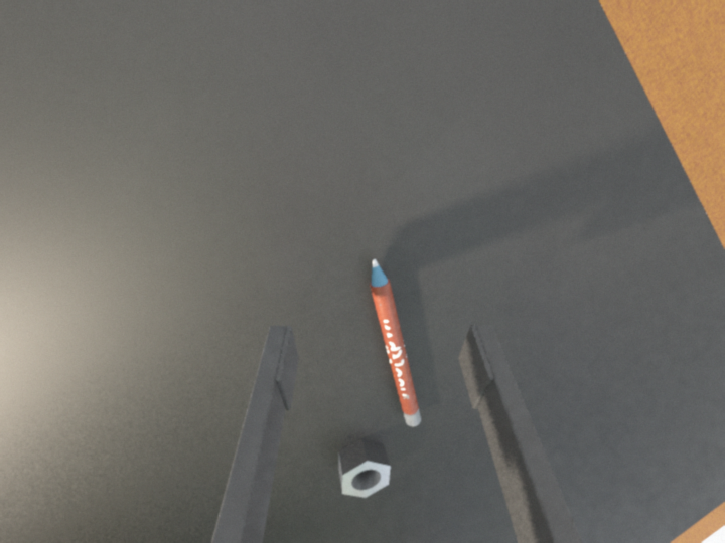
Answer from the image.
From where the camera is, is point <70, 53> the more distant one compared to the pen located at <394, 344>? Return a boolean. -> false
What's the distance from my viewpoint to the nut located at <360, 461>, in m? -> 0.201
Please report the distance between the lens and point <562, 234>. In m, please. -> 0.184
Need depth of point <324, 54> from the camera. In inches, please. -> 4.9
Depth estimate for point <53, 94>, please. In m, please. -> 0.112
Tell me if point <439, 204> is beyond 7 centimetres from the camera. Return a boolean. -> true
